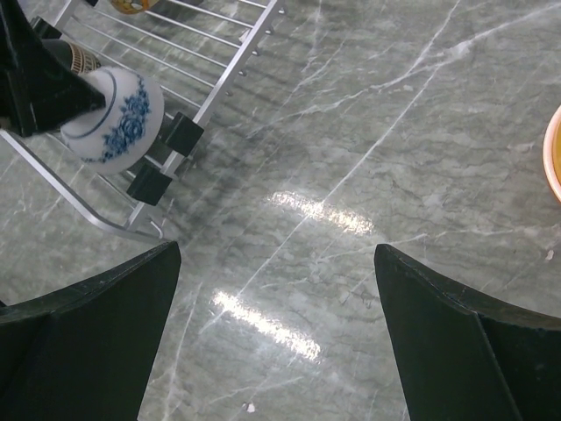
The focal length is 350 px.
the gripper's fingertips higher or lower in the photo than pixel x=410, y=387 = higher
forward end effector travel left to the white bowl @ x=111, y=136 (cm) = 16
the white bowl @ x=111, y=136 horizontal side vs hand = left
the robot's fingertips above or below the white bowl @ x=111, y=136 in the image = below
